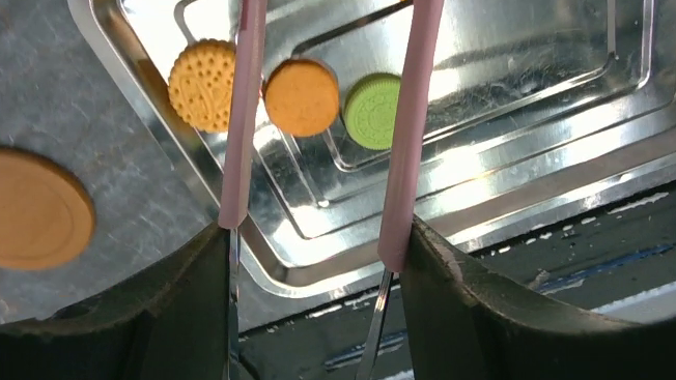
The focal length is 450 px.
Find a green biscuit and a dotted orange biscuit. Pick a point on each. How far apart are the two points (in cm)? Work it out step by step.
Green biscuit: at (373, 110), depth ≈ 25.4 cm
Dotted orange biscuit: at (200, 99), depth ≈ 23.5 cm
Offset in the image plane ≈ 9.3 cm
Depth offset = 25.4 − 23.5 = 1.9 cm
Straight-line distance = √(offset in the image plane² + depth offset²) = √(9.3² + 1.9²) = 9.5 cm
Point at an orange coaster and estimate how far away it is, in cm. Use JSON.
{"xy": [7, 207], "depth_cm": 26.2}
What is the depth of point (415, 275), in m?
0.115
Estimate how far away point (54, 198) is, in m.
0.263
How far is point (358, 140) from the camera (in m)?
0.264
